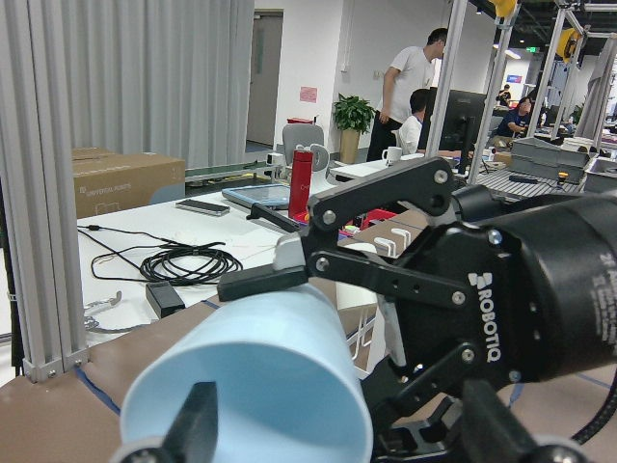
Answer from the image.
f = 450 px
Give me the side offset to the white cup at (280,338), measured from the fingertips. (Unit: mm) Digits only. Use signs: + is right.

-21

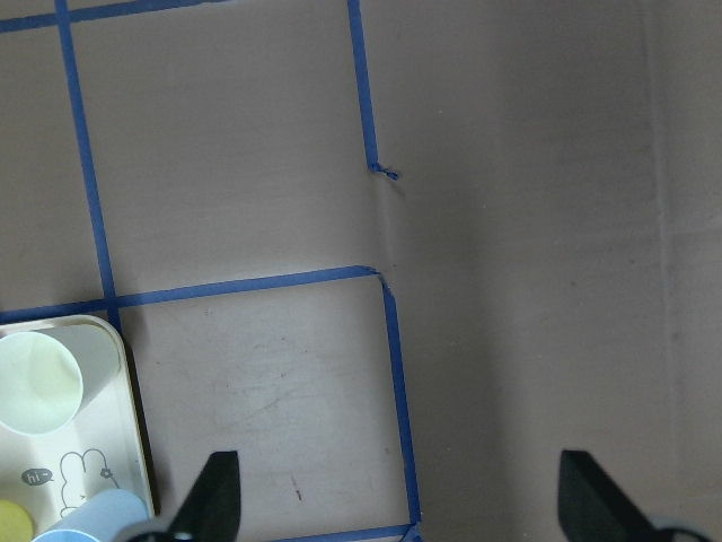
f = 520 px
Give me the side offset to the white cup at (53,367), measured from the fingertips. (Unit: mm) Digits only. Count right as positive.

-288

